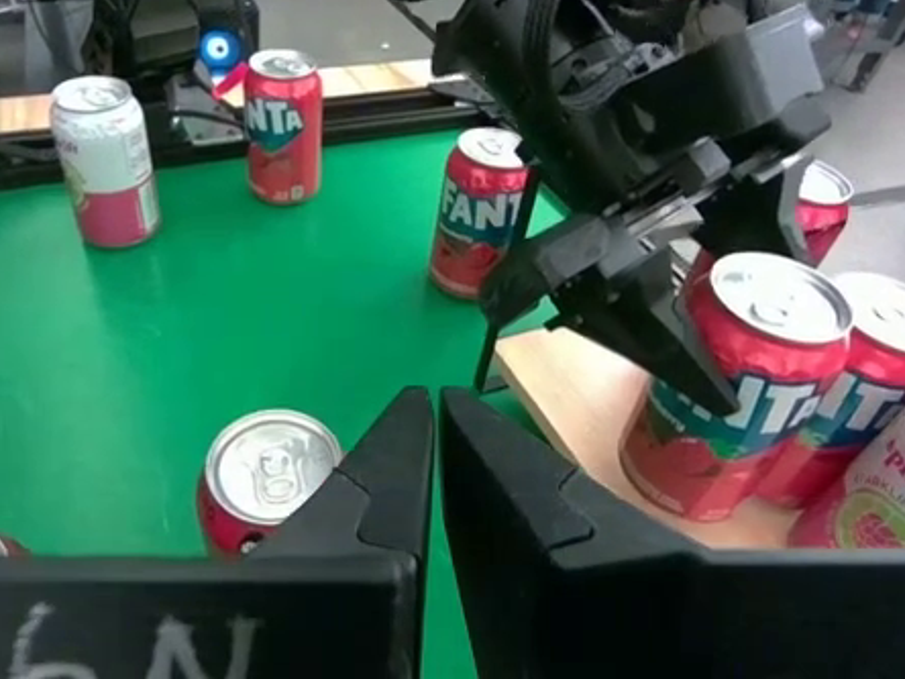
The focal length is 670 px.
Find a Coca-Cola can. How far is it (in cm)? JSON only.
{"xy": [276, 451], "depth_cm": 26.9}
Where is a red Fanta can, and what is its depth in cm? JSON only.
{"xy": [286, 86], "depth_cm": 53.0}
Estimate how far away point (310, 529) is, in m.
0.062
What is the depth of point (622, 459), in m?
0.340
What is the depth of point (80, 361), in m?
0.449
